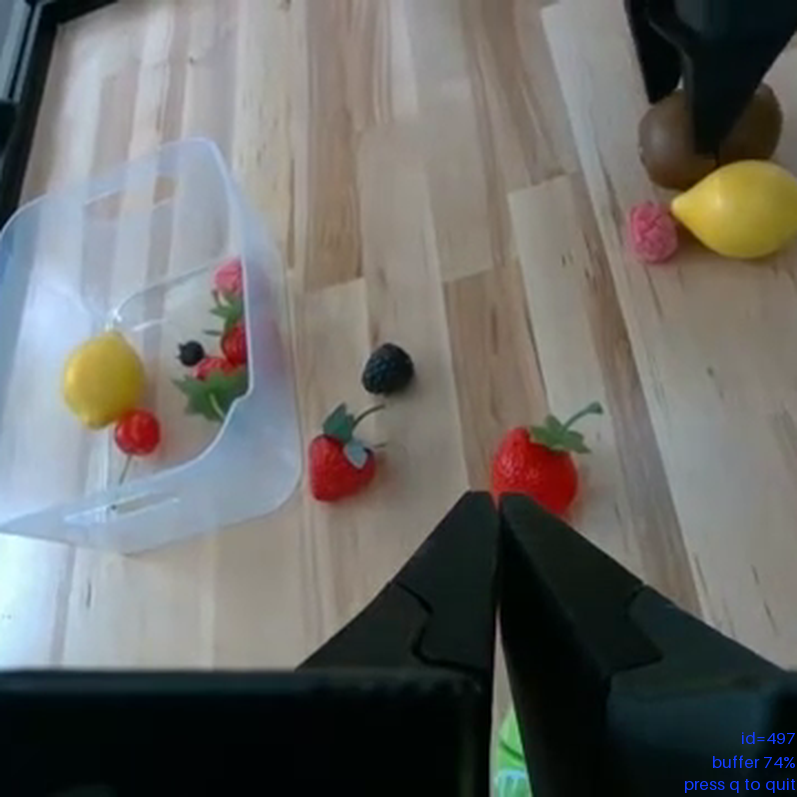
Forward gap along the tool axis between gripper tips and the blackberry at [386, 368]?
0.238 m

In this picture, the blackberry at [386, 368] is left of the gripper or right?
left

